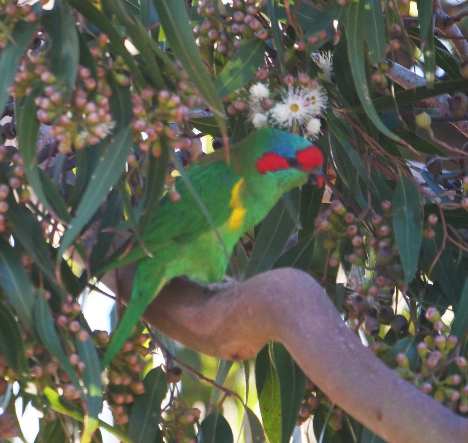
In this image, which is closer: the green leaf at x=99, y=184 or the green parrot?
The green leaf
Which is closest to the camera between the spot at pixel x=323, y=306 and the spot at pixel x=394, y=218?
The spot at pixel x=323, y=306
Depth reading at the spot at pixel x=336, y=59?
711 mm
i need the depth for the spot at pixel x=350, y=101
711 mm
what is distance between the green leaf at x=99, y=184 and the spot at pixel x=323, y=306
133 mm
